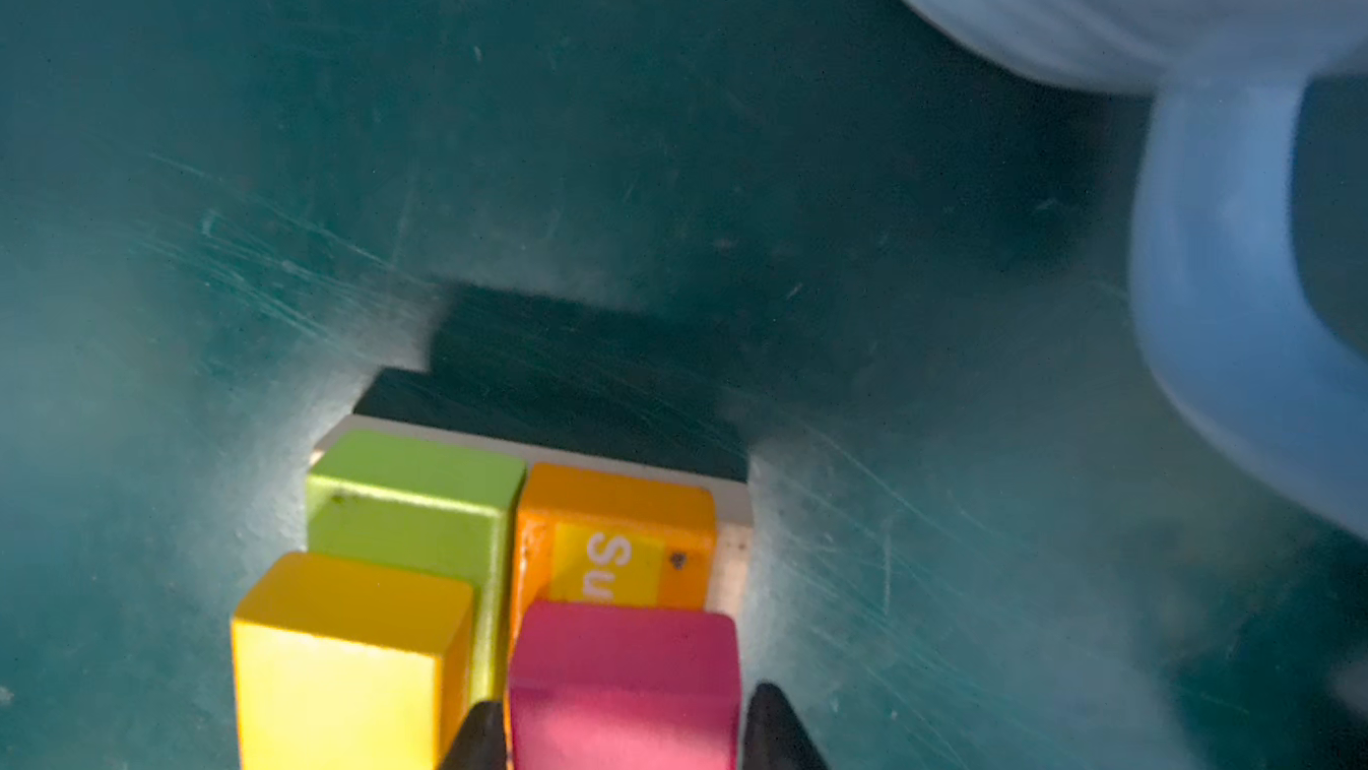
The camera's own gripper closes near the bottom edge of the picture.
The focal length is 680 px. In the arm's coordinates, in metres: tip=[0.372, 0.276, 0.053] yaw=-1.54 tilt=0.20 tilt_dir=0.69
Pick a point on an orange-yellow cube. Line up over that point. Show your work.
Orange-yellow cube: at (351, 635)
Spot straight below the gripper: (597, 732)
Gap right in the image ≈ -0.032 m
Gap up in the image ≈ 0.015 m
Image right, in the arm's axes = (cos(yaw), sin(yaw)) = (cos(-1.54), sin(-1.54)) = (0.031, -1.000)
Image up, in the arm's axes = (-sin(yaw), cos(yaw)) = (1.000, 0.031)
Move = gap right · image right + gap up · image up = -0.032 · (0.031, -1.000) + 0.015 · (1.000, 0.031) = (0.014, 0.032) m
Target = tip + move = (0.372, 0.276) + (0.014, 0.032) = (0.386, 0.308) m
Distance to move = √(0.014² + 0.032²) = 0.035 m
Already lined up (within 0.02 m)? 0.035 ≥ 0.02, so no
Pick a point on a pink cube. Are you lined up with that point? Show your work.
Pink cube: at (623, 694)
Spot straight below the gripper: (597, 732)
Gap right in the image ≈ 0.004 m
Gap up in the image ≈ 0.011 m
Image right, in the arm's axes = (cos(yaw), sin(yaw)) = (cos(-1.54), sin(-1.54)) = (0.031, -1.000)
Image up, in the arm's axes = (-sin(yaw), cos(yaw)) = (1.000, 0.031)
Move = gap right · image right + gap up · image up = 0.004 · (0.031, -1.000) + 0.011 · (1.000, 0.031) = (0.011, -0.004) m
Target = tip + move = (0.372, 0.276) + (0.011, -0.004) = (0.383, 0.272) m
Distance to move = √(0.011² + (-0.004)²) = 0.012 m
Lined up (within 0.02 m)? 0.012 < 0.02, so yes
